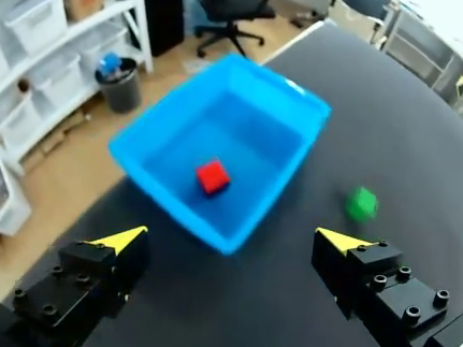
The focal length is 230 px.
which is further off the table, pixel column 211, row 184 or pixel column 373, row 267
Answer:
pixel column 373, row 267
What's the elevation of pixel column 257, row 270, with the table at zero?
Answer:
0.000 metres
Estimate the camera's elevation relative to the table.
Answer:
0.262 metres
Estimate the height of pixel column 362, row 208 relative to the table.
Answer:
0.028 metres
